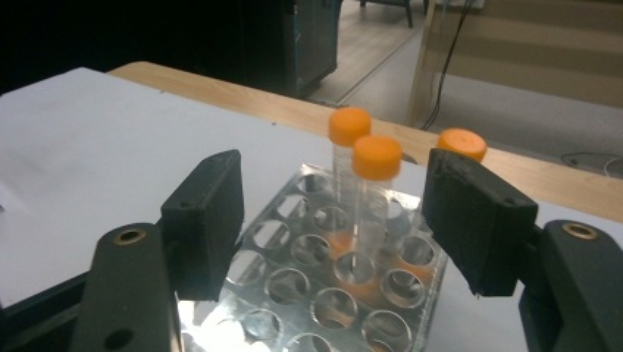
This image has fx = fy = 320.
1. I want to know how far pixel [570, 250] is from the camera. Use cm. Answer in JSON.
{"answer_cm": 6.1}
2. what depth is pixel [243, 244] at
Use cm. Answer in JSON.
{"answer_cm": 16.6}
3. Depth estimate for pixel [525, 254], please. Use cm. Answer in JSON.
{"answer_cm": 7.2}
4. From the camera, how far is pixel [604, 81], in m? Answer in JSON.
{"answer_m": 1.090}
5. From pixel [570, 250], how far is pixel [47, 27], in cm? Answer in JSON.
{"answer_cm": 131.7}
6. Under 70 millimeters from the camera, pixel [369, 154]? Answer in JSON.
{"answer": false}
